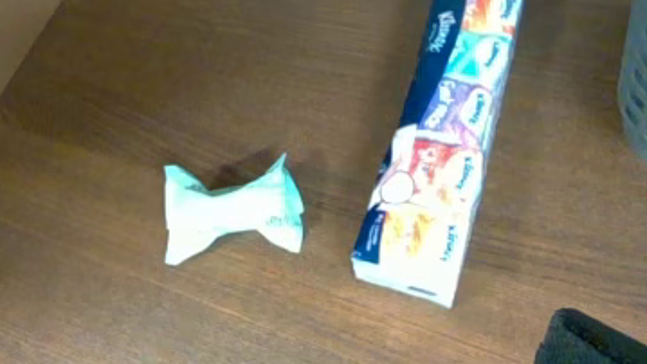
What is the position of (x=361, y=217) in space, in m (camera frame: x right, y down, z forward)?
(0.030, 0.028, 0.496)

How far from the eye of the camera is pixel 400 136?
1.508 feet

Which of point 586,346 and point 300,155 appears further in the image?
point 300,155

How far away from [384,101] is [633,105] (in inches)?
7.66

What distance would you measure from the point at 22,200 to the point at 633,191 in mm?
541

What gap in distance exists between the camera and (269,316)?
0.472m

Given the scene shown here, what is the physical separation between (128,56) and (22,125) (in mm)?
137

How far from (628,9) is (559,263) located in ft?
0.819

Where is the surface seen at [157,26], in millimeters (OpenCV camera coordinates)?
(-187, -175, 632)

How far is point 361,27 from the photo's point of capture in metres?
0.583

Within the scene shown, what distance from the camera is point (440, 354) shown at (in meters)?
0.441

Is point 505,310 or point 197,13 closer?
point 505,310

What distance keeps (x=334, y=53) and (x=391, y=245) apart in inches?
9.14

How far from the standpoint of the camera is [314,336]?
0.460 meters

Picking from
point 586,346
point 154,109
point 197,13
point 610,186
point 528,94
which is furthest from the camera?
point 197,13

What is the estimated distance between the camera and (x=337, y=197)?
507mm

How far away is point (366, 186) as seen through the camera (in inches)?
19.96

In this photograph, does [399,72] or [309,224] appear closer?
[309,224]

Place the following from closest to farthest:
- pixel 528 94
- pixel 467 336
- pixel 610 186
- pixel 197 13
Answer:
1. pixel 467 336
2. pixel 610 186
3. pixel 528 94
4. pixel 197 13

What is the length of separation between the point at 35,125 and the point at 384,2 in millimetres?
391

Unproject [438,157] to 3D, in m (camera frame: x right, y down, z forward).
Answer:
(0.084, -0.019, 0.445)

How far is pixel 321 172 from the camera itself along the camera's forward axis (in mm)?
520

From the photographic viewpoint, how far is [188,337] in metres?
0.474
